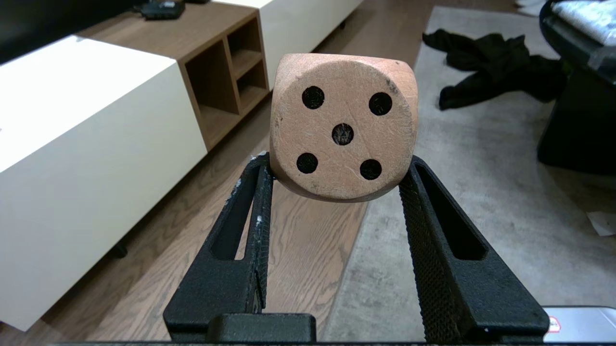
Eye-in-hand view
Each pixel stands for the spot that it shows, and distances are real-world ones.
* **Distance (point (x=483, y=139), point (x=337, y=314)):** 82 cm
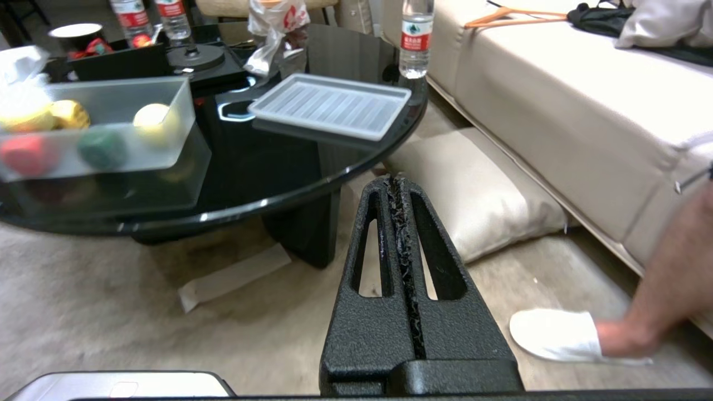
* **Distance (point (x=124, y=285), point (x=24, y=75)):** 49 cm
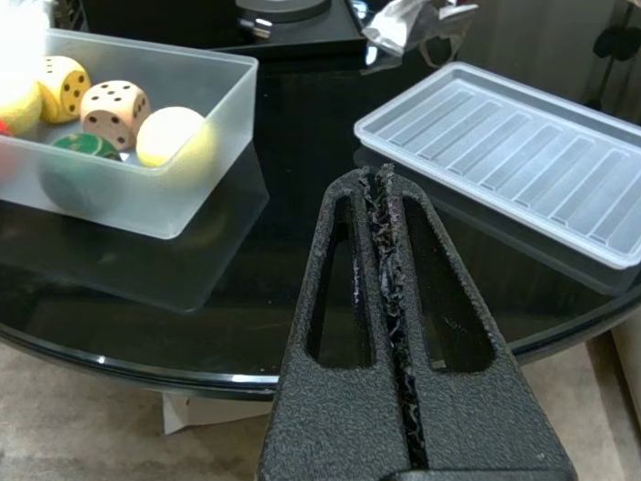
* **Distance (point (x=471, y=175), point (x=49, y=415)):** 65 cm
